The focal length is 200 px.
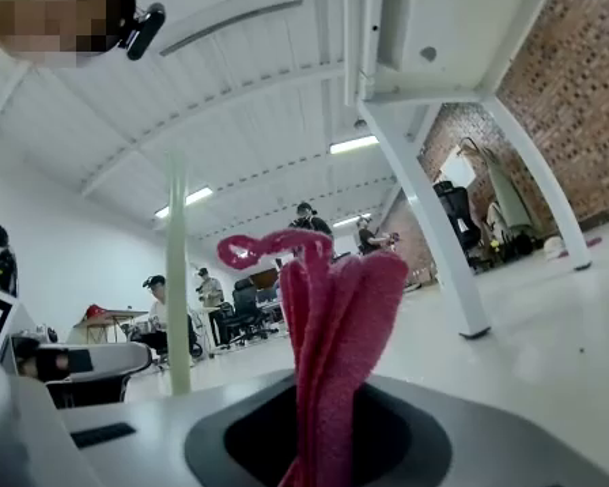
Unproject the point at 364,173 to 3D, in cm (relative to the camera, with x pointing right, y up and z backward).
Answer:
(142.3, 170.1, -469.8)

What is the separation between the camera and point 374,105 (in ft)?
1.708

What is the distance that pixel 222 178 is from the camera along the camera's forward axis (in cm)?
372.0

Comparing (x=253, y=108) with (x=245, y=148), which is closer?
(x=253, y=108)

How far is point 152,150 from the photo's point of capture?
260.0 cm

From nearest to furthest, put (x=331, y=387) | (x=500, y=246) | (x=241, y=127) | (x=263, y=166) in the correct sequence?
(x=331, y=387) → (x=500, y=246) → (x=241, y=127) → (x=263, y=166)

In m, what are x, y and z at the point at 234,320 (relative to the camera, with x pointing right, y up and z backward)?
(-1.102, -1.169, -2.960)

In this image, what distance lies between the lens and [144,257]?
3615mm

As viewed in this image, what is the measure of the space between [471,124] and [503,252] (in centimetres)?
175.9

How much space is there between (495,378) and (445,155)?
3.720 metres

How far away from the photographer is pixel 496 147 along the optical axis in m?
1.784

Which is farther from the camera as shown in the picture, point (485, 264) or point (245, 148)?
point (245, 148)

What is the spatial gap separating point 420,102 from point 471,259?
223.1 centimetres

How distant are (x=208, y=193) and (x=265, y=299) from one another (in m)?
3.489

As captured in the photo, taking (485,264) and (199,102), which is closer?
(485,264)

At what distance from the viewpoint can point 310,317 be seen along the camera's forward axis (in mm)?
73

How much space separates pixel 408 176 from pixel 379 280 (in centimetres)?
44.7

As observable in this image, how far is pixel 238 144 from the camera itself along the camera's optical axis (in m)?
3.127

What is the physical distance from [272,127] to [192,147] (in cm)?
125.9

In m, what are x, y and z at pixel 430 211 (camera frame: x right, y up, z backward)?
(0.269, 0.074, -0.396)

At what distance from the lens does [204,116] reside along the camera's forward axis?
2.314m

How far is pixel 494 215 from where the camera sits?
1614mm

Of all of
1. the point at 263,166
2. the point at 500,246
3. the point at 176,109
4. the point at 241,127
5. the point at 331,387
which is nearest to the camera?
the point at 331,387
